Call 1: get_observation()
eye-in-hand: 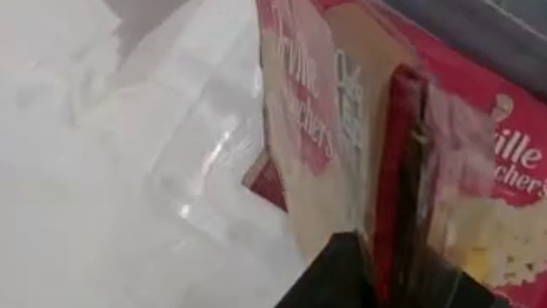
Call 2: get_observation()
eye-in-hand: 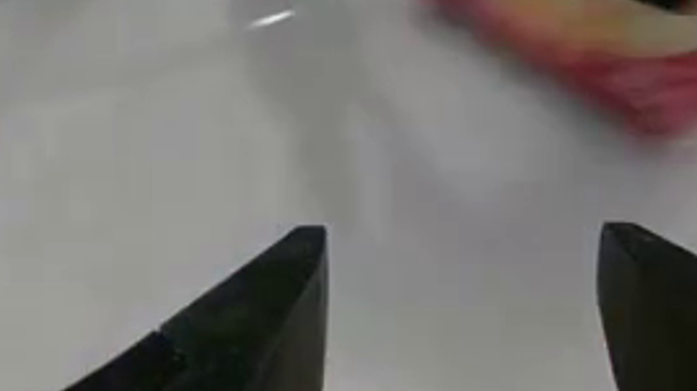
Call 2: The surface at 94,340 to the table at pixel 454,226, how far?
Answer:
~11.3 centimeters
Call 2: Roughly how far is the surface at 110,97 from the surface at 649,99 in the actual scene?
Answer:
~22.3 centimeters
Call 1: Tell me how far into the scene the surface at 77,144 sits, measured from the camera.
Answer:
~26.9 centimeters
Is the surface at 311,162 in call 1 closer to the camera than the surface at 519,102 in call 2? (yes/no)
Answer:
Yes
